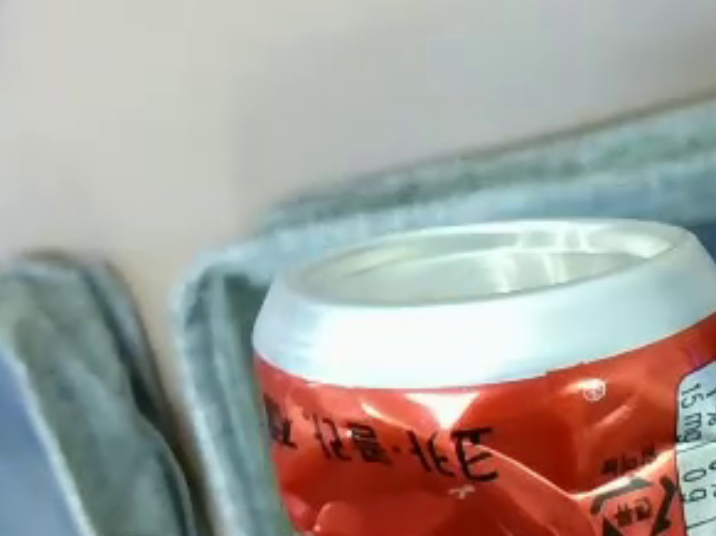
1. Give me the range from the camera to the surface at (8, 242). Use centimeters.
~43.4 centimeters.
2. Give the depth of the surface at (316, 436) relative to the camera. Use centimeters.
~9.3 centimeters.
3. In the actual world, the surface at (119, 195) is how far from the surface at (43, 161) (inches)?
~1.9 inches.
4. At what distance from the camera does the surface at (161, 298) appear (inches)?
~15.9 inches.
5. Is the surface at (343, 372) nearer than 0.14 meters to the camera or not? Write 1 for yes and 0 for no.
1
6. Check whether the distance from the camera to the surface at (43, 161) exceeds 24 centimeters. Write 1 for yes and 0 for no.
1
